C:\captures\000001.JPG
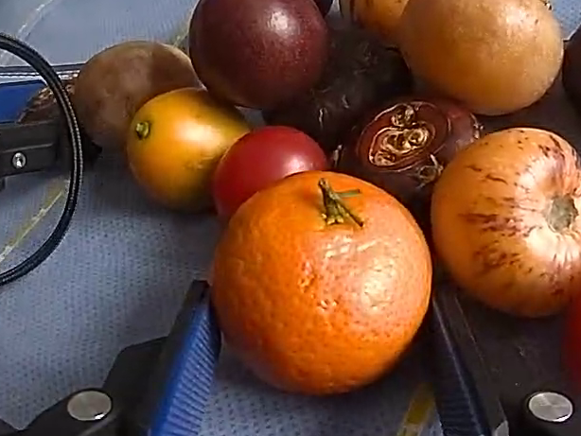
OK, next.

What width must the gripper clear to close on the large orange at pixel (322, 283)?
4.3 centimetres
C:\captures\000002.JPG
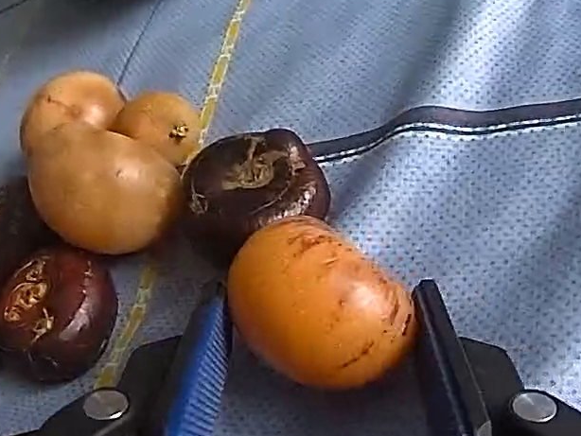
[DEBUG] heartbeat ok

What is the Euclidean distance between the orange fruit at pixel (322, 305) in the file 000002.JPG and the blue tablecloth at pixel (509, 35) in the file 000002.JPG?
11.7 centimetres
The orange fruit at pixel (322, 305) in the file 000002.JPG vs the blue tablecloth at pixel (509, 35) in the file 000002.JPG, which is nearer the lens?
The orange fruit
